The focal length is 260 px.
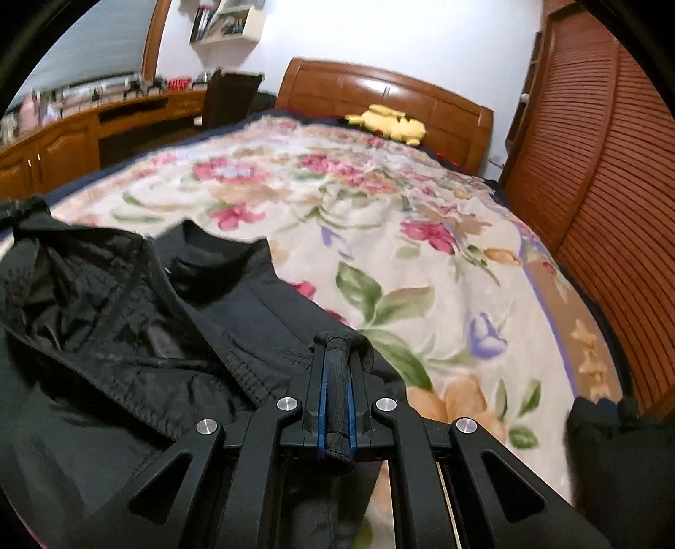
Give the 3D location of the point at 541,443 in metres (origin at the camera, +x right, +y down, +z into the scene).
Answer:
(0.216, 0.161, 0.186)

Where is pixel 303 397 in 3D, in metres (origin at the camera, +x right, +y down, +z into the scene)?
(-0.011, 0.034, 0.082)

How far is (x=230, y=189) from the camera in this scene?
48.0 cm

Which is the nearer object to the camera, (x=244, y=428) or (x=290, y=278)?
(x=244, y=428)

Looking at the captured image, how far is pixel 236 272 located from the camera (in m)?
0.274

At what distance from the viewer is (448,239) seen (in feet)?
1.585

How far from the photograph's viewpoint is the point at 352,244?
0.402 meters

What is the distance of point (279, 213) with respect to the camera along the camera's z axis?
436 mm

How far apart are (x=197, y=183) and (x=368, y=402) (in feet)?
1.838

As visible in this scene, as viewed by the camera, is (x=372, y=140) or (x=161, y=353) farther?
(x=372, y=140)

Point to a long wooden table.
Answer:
[63, 135]

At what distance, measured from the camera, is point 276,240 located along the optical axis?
37.0cm

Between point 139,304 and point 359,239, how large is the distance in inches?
12.72

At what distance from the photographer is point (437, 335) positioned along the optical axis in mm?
286

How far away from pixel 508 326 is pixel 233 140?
3.398 feet

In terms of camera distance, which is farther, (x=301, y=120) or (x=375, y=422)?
(x=301, y=120)

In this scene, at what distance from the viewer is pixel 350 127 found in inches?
47.61

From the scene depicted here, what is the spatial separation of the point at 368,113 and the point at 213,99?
795 millimetres
